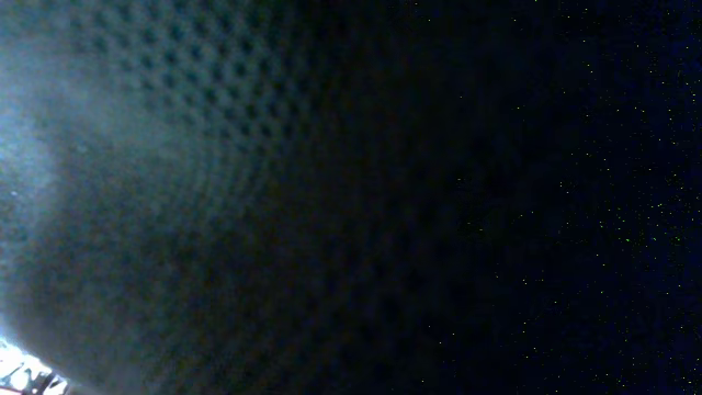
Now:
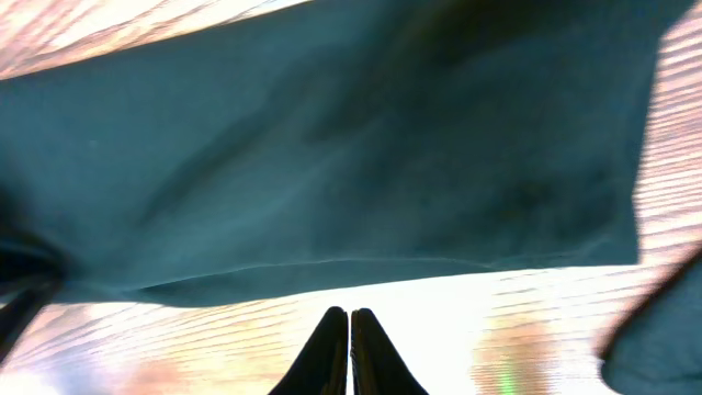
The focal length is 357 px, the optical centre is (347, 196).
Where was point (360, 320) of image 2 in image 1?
on the gripper
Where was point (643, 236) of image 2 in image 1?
out of view
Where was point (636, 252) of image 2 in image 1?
out of view
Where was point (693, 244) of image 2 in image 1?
out of view
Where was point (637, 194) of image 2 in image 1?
out of view
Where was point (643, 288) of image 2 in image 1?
out of view
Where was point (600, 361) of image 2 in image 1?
out of view
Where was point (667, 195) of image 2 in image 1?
out of view
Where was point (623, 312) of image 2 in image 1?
out of view
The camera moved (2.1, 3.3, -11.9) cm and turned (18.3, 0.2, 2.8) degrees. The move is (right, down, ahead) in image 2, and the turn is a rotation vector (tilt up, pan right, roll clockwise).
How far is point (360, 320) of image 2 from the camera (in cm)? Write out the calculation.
In image 1: it moves with the camera, so can't triangulate
Depth by eye ≈ 8.2 cm
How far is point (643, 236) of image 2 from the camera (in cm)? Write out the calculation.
In image 1: out of view, so can't triangulate
Depth by eye ≈ 16.2 cm
